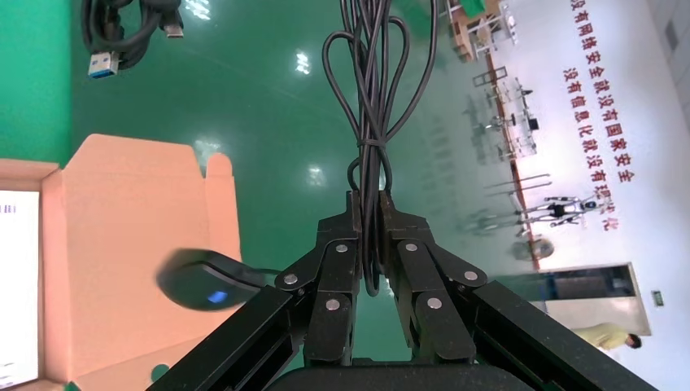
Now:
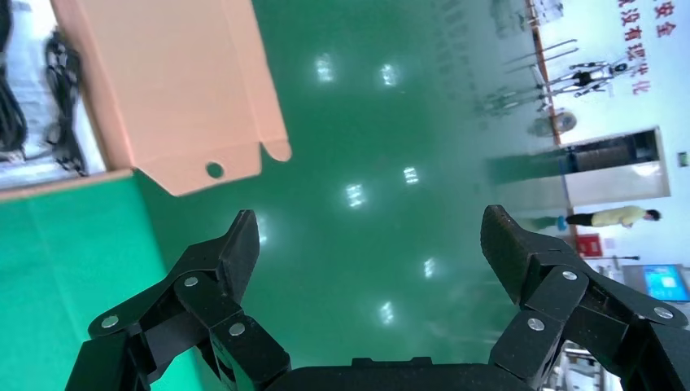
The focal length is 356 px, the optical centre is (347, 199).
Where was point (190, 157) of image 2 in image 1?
[136, 363]
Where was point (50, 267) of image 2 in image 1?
out of view
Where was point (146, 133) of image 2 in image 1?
[91, 341]
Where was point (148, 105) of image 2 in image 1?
[103, 307]
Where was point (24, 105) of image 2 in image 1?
out of view
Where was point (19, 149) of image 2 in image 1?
out of view
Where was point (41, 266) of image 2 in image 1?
out of view
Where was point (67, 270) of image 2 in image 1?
out of view
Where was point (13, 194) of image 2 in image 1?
out of view
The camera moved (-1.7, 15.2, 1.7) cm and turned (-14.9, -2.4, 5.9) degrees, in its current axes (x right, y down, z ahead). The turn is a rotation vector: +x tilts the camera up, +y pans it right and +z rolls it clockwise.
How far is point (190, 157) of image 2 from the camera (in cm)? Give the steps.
Same point in image 1: (136, 363)
Lens distortion: small
Corrected for the turn = (136, 363) rotated by (14.9, 2.4, -5.9) degrees = (184, 276)
Disparity in y = 276 - 157 = 119 px
Pixels from centre = 276 - 199 = 77 px
Depth = (focal length · move down - pixels from centre · move ahead) / disparity = (356 · 15.2 - 77 · 1.7) / 119 = (5411.2 - 130.9) / 119 = 5280.3 / 119 = 44.4 cm
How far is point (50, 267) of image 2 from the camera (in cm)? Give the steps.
Same point in image 1: out of view, so can't triangulate
Depth by eye ≈ 36.4 cm
